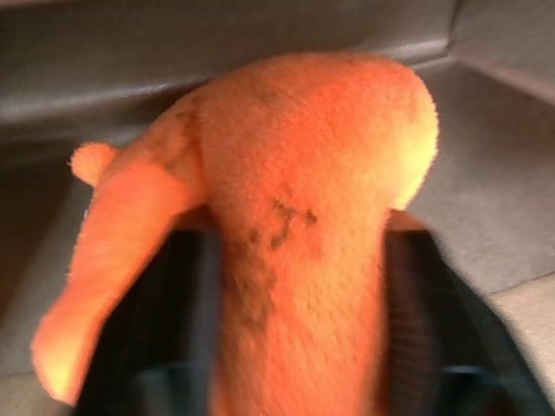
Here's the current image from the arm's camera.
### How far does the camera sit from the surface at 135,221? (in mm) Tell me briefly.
About 102 millimetres.

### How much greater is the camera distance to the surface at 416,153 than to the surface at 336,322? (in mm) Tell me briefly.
Roughly 26 millimetres farther from the camera.

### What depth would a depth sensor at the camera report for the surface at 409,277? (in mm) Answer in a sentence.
The camera is 77 millimetres from the surface at 409,277.

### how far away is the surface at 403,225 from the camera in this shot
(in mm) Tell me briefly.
Roughly 87 millimetres from the viewpoint.

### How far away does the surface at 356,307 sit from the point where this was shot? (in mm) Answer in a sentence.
I'd say 78 millimetres.

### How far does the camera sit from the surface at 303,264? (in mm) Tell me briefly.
Approximately 78 millimetres.

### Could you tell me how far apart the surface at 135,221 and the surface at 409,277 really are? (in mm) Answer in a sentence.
That's roughly 58 millimetres.

